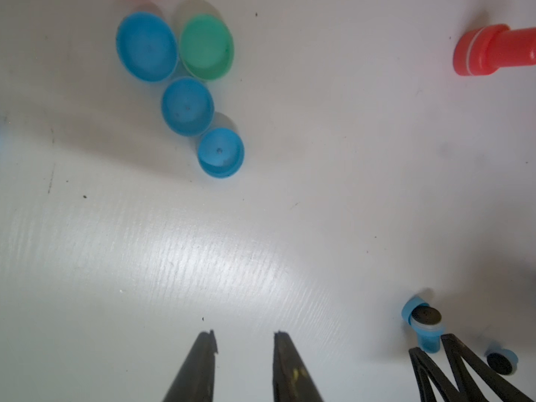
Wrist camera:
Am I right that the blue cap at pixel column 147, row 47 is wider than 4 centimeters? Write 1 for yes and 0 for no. 0
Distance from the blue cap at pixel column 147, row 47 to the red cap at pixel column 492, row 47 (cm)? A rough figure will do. 20 centimeters.
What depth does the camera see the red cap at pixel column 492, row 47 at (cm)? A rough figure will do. 15 centimeters.
